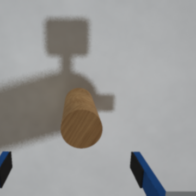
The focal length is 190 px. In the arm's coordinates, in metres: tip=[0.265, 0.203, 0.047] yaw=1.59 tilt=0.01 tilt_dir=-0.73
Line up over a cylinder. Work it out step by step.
Cylinder: at (80, 120)
Going straight down, the gripper lands at: (71, 131)
Offset right in the image ≈ 0.008 m
Offset up in the image ≈ 0.011 m
Image right, in the arm's axes = (cos(yaw), sin(yaw)) = (cos(1.59), sin(1.59)) = (-0.019, 1.000)
Image up, in the arm's axes = (-sin(yaw), cos(yaw)) = (-1.000, -0.019)
Move = offset right × image right + offset up × image up = 0.008 × (-0.019, 1.000) + 0.011 × (-1.000, -0.019) = (-0.011, 0.008) m
New position = tip + move = (0.265, 0.203) + (-0.011, 0.008) = (0.254, 0.211) m
Length of the move = √((-0.011)² + 0.008²) = 0.014 m
Already lined up (within 0.02 m)? 0.014 < 0.02, so yes
